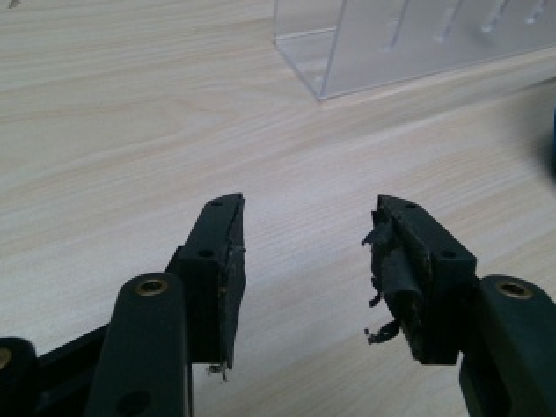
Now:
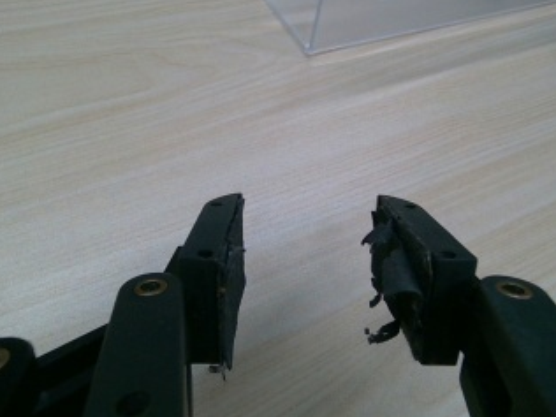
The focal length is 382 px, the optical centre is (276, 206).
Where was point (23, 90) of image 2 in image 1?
[65, 135]
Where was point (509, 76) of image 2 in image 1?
[502, 116]
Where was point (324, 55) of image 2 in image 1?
[334, 99]
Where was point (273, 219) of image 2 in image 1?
[295, 250]
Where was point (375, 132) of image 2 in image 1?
[384, 170]
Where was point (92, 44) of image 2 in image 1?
[125, 92]
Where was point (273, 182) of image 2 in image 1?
[294, 216]
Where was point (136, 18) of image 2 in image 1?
[163, 68]
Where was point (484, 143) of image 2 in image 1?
[483, 178]
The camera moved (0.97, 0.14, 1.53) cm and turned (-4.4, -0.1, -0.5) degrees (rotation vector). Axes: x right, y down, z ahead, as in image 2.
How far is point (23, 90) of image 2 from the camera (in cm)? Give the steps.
Same point in image 1: (65, 135)
Lens distortion: small
Corrected for the turn = (65, 135) rotated by (4.4, 0.1, 0.5) degrees = (63, 102)
Parallax in x = 63 − 23 = 40 px
Pixels from centre = 63 − 276 = -213 px
Depth = (focal length × move right − pixels from centre × move ahead) / parallax = (382 × 0.97 − (-213) × 1.53) / 40 = (370.54 − (-325.89)) / 40 = 696.43 / 40 = 17.4 cm
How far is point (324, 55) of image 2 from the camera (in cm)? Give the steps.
Same point in image 1: (334, 99)
Lens distortion: small
Corrected for the turn = (334, 99) rotated by (4.4, 0.1, 0.5) degrees = (337, 67)
Parallax in x = 337 − 324 = 13 px
Pixels from centre = 337 − 276 = 61 px
Depth = (focal length × move right − pixels from centre × move ahead) / parallax = (382 × 0.97 − 61 × 1.53) / 13 = (370.54 − 93.33) / 13 = 277.21 / 13 = 21.3 cm
